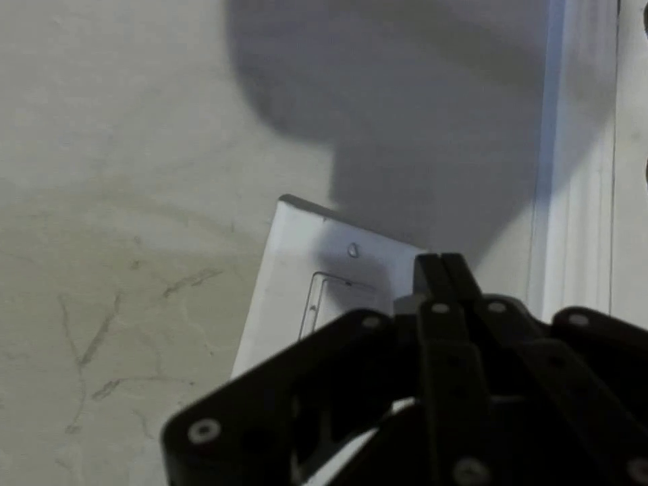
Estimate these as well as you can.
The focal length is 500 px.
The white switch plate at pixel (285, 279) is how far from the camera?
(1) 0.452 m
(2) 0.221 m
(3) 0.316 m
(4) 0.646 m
(2)
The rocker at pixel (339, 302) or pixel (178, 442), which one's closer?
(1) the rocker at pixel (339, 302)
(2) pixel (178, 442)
(2)
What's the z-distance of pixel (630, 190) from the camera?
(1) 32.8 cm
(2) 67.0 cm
(1)
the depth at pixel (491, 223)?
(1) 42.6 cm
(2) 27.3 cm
(2)
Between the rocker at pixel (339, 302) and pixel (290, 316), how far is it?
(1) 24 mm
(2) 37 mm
(1)
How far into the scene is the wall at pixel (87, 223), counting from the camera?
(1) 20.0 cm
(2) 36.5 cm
(1)
